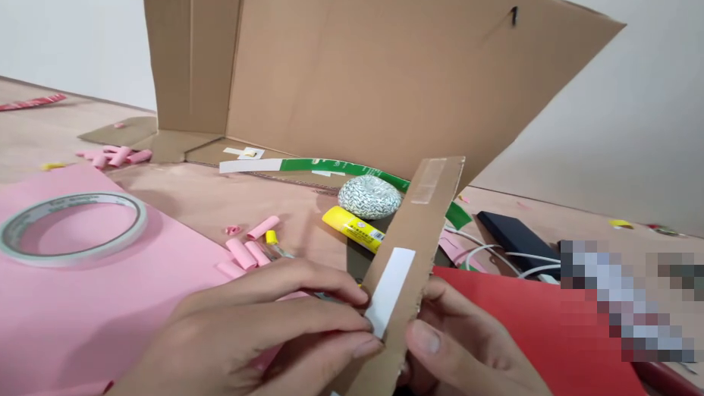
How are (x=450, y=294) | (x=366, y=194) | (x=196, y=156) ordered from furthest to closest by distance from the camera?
(x=196, y=156) > (x=366, y=194) > (x=450, y=294)

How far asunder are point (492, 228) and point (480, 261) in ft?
0.255

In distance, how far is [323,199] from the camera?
1.092ft

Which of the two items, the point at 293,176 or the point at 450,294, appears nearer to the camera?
the point at 450,294

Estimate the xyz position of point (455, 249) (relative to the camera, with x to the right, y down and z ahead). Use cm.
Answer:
(13.6, 8.9, 34.2)

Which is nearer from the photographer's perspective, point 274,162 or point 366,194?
point 366,194

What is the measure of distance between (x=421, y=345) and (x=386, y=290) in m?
0.036

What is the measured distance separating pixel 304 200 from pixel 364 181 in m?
0.087

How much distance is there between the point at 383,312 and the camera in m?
0.151

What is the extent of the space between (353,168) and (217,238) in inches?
9.07

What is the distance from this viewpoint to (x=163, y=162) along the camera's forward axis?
291mm

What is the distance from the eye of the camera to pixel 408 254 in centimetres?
16.9

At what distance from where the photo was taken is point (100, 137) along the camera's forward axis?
29.0cm

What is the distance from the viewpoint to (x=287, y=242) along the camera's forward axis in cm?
25.8

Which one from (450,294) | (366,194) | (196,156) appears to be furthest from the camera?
(196,156)

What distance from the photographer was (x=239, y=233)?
9.63 inches

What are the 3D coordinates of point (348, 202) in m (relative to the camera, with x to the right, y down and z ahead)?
(-0.005, 0.006, 0.291)

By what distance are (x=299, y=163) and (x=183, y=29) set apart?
24.3 centimetres

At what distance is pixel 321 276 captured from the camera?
13.6cm

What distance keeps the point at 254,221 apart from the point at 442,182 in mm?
201

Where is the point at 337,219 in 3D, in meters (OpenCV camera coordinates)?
(-0.018, 0.033, 0.287)

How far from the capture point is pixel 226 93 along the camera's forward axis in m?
0.312

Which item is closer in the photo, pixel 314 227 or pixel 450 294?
pixel 450 294
